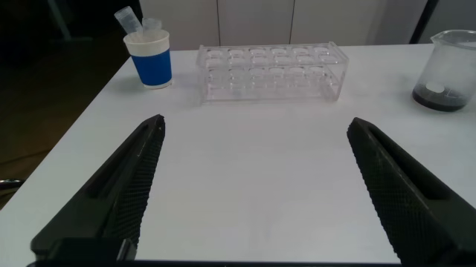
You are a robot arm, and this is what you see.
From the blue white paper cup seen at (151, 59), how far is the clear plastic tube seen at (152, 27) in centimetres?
It's about 5.3 centimetres.
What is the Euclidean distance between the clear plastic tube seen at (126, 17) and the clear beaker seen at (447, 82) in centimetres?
I'd say 51.8 centimetres.
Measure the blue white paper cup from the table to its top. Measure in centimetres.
It stands 8.6 centimetres high.
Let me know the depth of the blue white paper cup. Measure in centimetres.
41.8 centimetres, roughly.
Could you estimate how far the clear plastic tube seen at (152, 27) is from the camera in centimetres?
About 39.9 centimetres from the camera.
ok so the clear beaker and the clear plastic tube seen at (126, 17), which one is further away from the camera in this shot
The clear plastic tube, I'd say.
